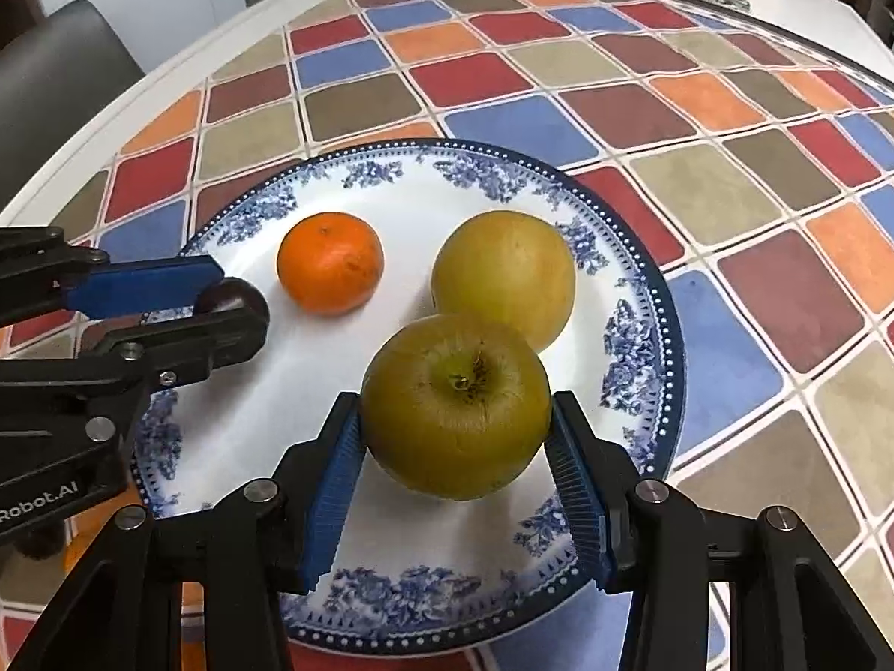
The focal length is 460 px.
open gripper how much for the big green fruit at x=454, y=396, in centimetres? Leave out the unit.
4.4
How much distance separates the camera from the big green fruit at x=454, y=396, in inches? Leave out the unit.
3.9
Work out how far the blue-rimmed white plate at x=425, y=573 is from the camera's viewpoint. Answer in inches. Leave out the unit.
4.5
